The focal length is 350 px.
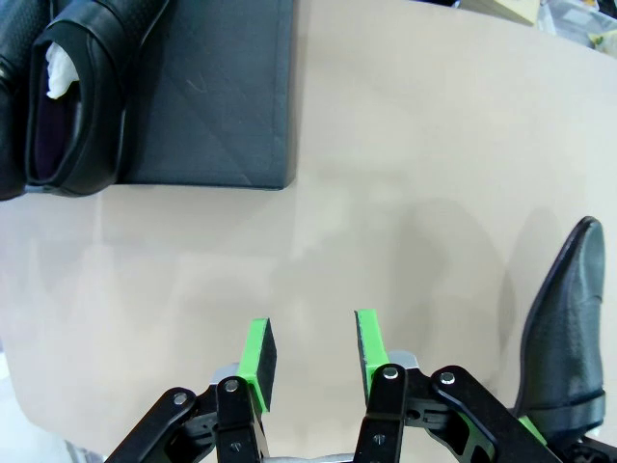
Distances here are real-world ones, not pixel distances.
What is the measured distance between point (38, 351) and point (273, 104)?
1.508 feet

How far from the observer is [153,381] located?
1.171 ft

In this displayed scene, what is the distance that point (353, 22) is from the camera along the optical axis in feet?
1.041

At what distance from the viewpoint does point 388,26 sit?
0.315m

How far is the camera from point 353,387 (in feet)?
1.124

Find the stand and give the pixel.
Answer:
[222,96]

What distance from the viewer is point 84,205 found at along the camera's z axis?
1.143 ft

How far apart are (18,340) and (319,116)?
1.709 ft

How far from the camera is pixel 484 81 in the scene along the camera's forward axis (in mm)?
313

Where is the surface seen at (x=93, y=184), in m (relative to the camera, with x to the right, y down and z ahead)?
(-0.168, -0.040, 0.232)

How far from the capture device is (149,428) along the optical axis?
81 millimetres

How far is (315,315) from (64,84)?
0.307 meters

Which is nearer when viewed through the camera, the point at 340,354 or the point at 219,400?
the point at 219,400

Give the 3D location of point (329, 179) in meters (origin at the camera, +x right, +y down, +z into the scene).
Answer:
(0.017, -0.054, 0.330)

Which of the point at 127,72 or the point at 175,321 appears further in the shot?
the point at 175,321

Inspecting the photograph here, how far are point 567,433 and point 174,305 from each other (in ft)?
1.292

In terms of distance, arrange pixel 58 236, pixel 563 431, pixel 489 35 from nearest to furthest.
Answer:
pixel 563 431
pixel 489 35
pixel 58 236

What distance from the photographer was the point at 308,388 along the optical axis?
0.345 meters
